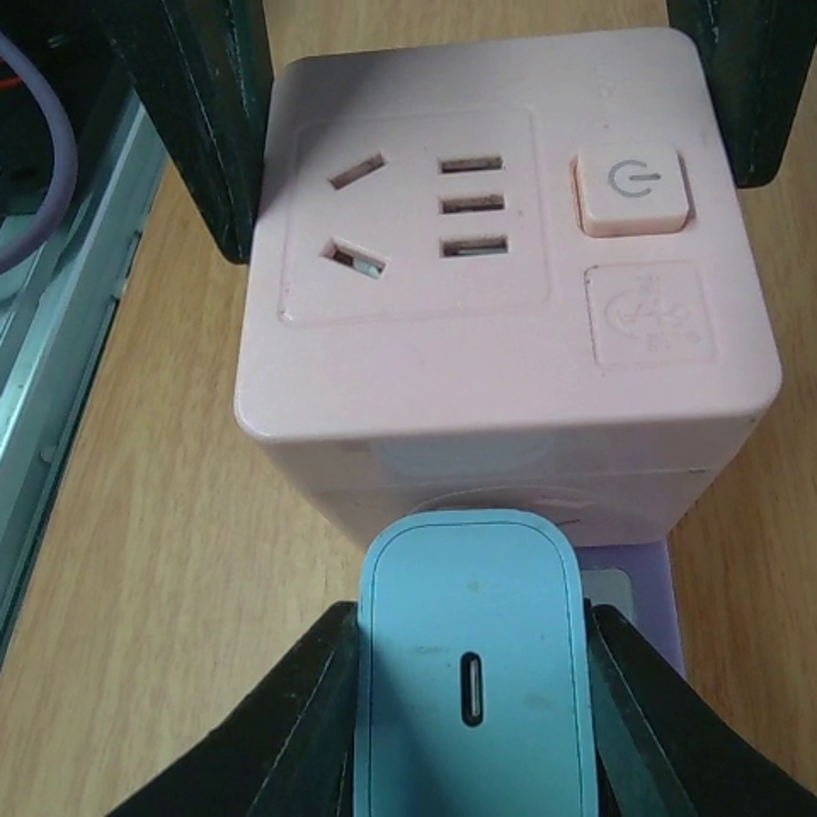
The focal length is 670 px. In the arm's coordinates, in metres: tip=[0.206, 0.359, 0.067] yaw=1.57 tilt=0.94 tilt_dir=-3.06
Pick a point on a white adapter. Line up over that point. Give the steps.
White adapter: pixel (504, 305)
Spot straight below the gripper: (472, 640)
Error right in the image ≈ 0.008 m
Error up in the image ≈ 0.031 m
Image right, in the arm's axes = (cos(yaw), sin(yaw)) = (cos(1.57), sin(1.57)) = (0.001, 1.000)
Image up, in the arm's axes = (-sin(yaw), cos(yaw)) = (-1.000, 0.001)
Move = error right · image right + error up · image up = 0.008 · (0.001, 1.000) + 0.031 · (-1.000, 0.001) = (-0.031, 0.008) m
New position = tip + move = (0.206, 0.359) + (-0.031, 0.008) = (0.175, 0.367) m
Distance to move = √((-0.031)² + 0.008²) = 0.032 m
Already lined up (within 0.02 m)? 0.032 ≥ 0.02, so no
